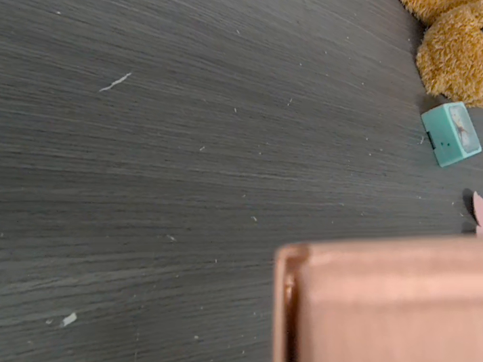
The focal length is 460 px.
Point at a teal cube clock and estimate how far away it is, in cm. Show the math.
Location: (451, 130)
Edges: (440, 106), (461, 160)
Size in pixels = √((461 − 440)² + (160 − 106)²) = 58 px
True size ≈ 5.9 cm
Depth = focal length × true size ÷ size in pixels = 460 × 5.9 ÷ 58 = 46.8 cm
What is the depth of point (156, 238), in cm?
23.9
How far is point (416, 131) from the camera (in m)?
0.49
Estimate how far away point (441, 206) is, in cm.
47.4
